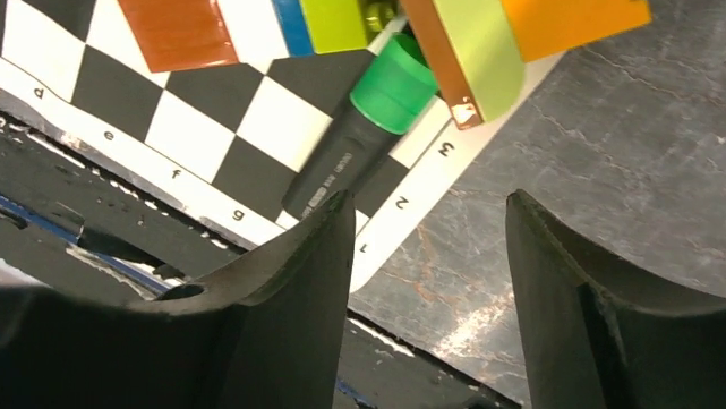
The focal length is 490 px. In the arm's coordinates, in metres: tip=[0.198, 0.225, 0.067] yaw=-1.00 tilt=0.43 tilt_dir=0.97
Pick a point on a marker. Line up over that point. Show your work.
Marker: pixel (390, 96)
Spot straight below the gripper: (457, 115)
Offset right in the picture ≈ -0.023 m
Offset up in the picture ≈ 0.014 m
Picture right, in the arm's axes = (cos(yaw), sin(yaw)) = (cos(-1.00), sin(-1.00)) = (0.540, -0.841)
Picture up, in the arm's axes = (-sin(yaw), cos(yaw)) = (0.841, 0.540)
Move = offset right × picture right + offset up × picture up = -0.023 × (0.540, -0.841) + 0.014 × (0.841, 0.540) = (-0.001, 0.027) m
Goal = tip + move = (0.198, 0.225) + (-0.001, 0.027) = (0.197, 0.252) m
Length of the move = √((-0.001)² + 0.027²) = 0.027 m
Lined up to begin with (within 0.02 m)? 0.027 ≥ 0.02, so no
